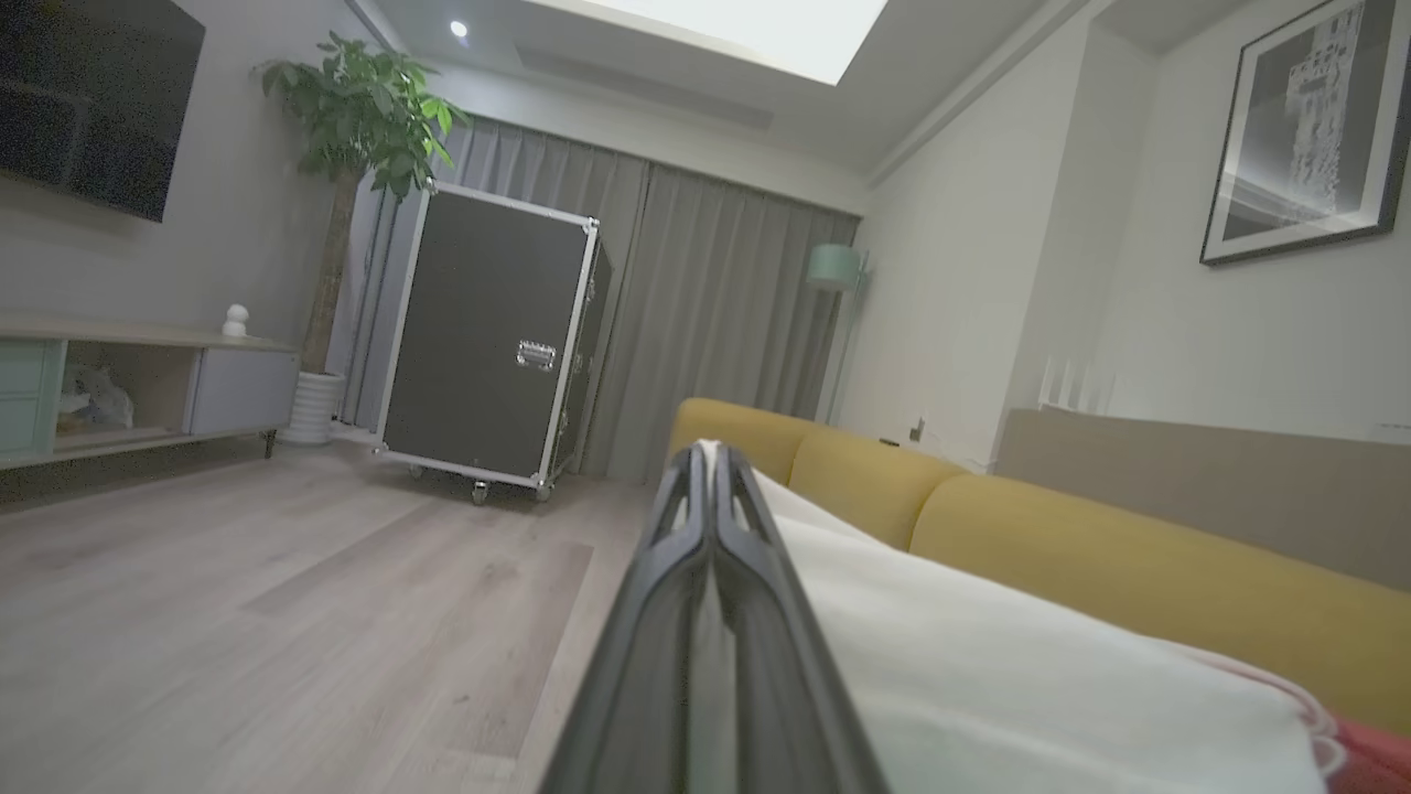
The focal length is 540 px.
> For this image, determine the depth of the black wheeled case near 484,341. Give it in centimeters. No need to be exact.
224 cm.
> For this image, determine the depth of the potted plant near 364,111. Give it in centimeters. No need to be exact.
234 cm.
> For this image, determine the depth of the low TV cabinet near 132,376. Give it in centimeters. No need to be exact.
175 cm.
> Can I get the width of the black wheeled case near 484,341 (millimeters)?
732 mm.
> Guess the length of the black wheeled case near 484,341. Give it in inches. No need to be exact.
46 in.
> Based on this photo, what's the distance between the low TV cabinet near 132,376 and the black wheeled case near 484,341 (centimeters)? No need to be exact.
116 cm.
